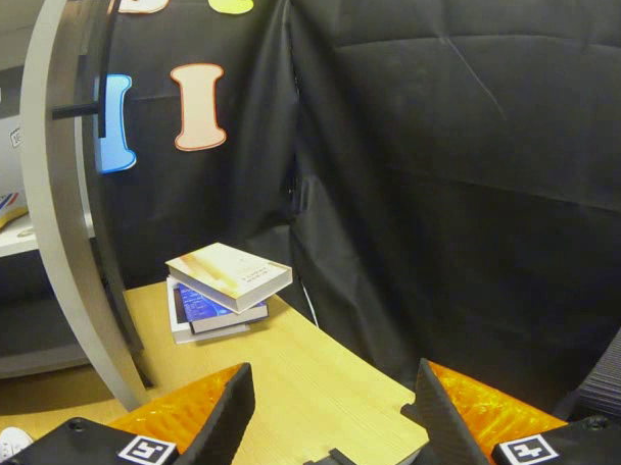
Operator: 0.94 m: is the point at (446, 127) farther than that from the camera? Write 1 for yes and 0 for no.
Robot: 0
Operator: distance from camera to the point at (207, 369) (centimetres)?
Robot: 54.2 cm.
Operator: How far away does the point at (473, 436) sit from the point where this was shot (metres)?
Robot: 0.072 m.
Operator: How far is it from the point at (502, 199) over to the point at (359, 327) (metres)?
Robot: 0.693 m.
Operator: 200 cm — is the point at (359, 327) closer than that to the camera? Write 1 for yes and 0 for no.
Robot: 1
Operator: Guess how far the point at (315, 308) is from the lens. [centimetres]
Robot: 114.2 cm.
